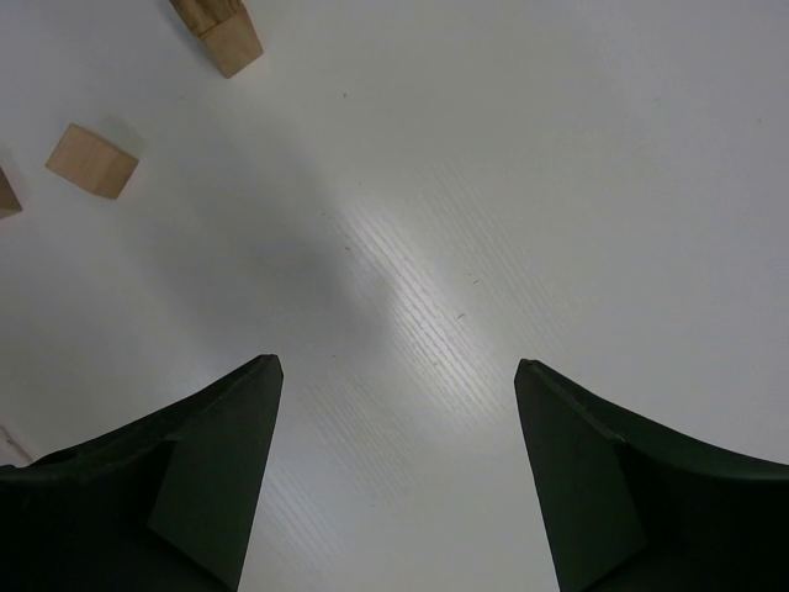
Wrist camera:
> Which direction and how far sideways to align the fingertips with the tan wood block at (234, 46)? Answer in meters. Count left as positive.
0.093
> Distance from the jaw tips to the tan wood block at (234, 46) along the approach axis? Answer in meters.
0.213
